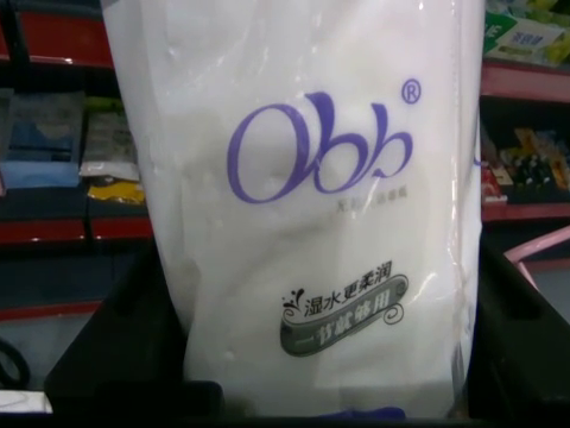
Q: Distance from camera: which is greater, the spot at pixel 529,43 or the spot at pixel 21,138? Answer in a sentence.
A: Of the spot at pixel 529,43 and the spot at pixel 21,138, the one farther from the camera is the spot at pixel 21,138.
Q: Report the point-to-point distance between the spot at pixel 505,54 and the spot at pixel 93,19. Answer in a sentence.
A: The segment joining the spot at pixel 505,54 and the spot at pixel 93,19 has a length of 46.1 cm.
Q: What's the 3D distance the spot at pixel 137,208 to the spot at pixel 529,43? Answer in a sentence.
A: Measured point to point, the spot at pixel 137,208 and the spot at pixel 529,43 are 64.3 cm apart.
Q: am i right that the spot at pixel 0,189 is further from camera than the spot at pixel 93,19
A: Yes.
Q: The spot at pixel 137,208 closer than 28 cm to the lens?
A: No.
Q: How far off is the spot at pixel 92,192 from the spot at pixel 0,189? Answer in a sentence.
A: Between the spot at pixel 0,189 and the spot at pixel 92,192, the distance is 13.8 cm.
Q: Tell me: the spot at pixel 505,54 or the spot at pixel 92,192, which is nearer the camera? Answer in a sentence.
A: For the spot at pixel 505,54 versus the spot at pixel 92,192, closer to the camera is the spot at pixel 505,54.
